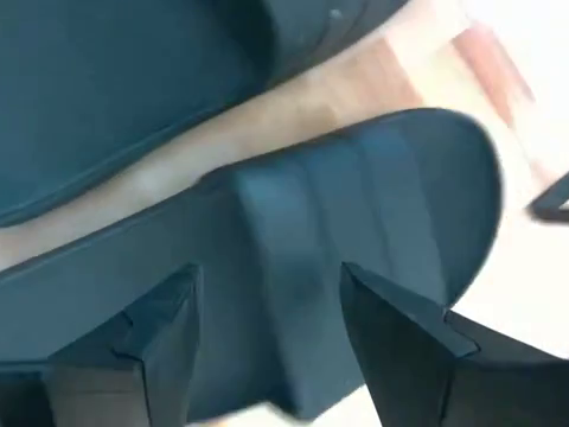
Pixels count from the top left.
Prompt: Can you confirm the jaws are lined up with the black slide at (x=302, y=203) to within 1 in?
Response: yes

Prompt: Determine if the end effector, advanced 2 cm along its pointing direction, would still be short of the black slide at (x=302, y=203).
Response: yes

